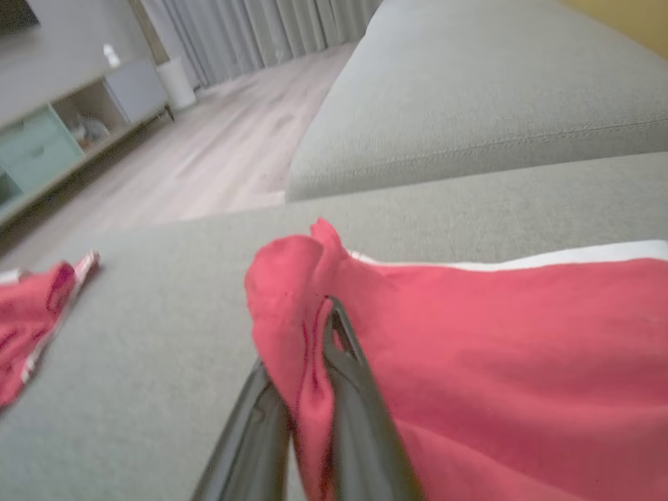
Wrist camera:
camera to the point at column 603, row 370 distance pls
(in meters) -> 0.132
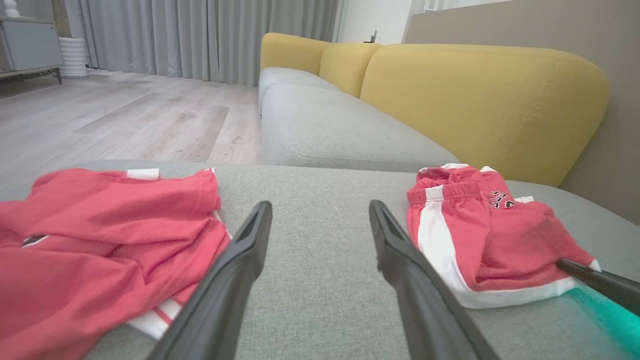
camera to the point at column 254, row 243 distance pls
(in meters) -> 0.080
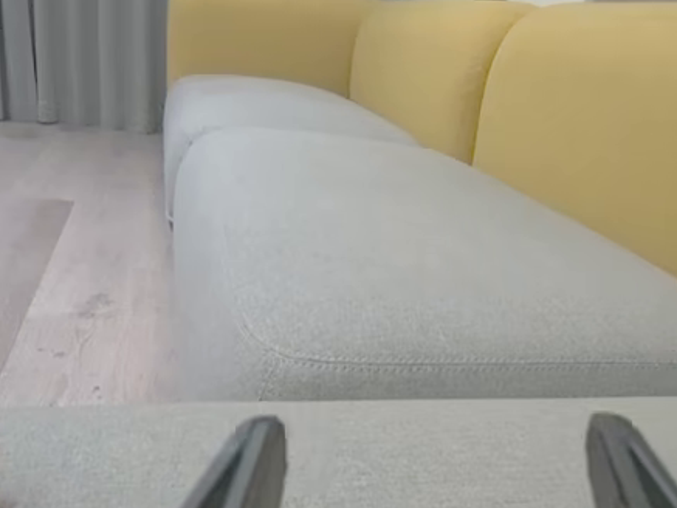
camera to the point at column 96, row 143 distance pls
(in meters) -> 3.235
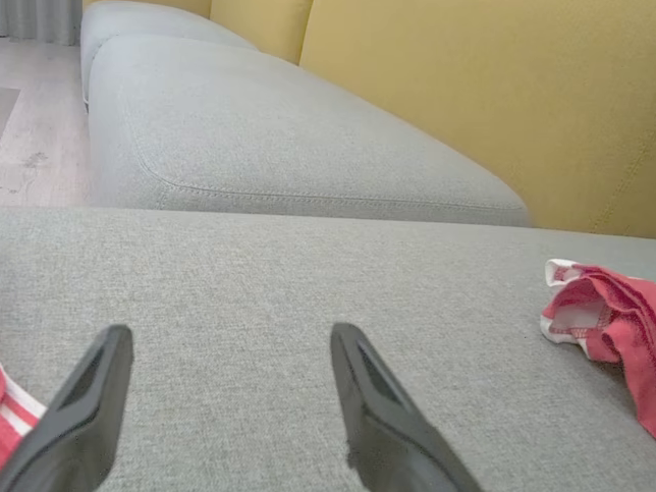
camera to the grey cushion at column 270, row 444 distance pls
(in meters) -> 0.173
